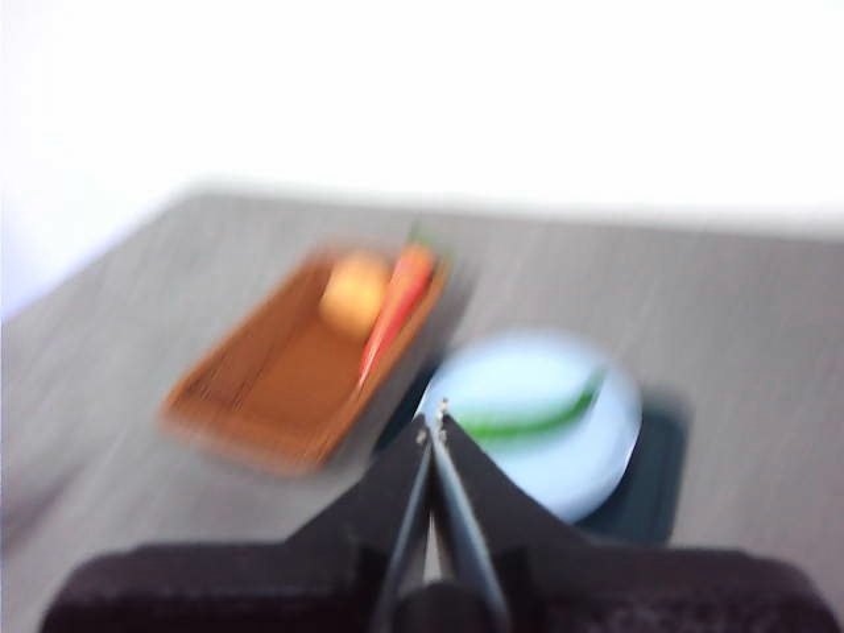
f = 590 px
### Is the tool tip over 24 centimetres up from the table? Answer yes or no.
yes

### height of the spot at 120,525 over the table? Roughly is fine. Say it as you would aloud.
zero centimetres

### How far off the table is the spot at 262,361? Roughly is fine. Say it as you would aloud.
two centimetres

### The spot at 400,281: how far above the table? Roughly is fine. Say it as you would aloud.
seven centimetres

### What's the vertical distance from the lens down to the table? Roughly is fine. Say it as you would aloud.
forty-five centimetres

